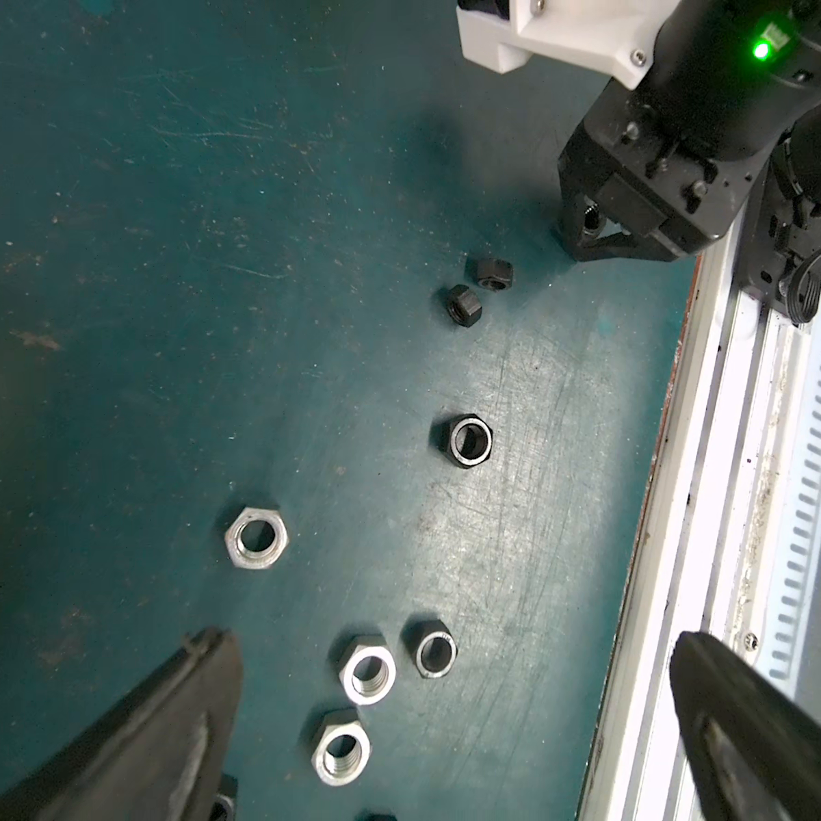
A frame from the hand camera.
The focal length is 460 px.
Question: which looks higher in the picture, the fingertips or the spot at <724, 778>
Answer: the fingertips

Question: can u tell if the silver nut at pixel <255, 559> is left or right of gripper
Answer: left

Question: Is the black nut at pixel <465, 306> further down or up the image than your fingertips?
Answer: up

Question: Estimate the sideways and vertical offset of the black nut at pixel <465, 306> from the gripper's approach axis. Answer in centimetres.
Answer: 0.5 right and 2.3 up

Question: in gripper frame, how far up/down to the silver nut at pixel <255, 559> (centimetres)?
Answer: 5.9 down

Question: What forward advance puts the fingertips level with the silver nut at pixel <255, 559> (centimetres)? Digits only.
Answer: 8.4

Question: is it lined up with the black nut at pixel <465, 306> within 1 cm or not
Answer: no

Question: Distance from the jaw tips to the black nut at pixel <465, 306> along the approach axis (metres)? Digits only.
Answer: 0.158

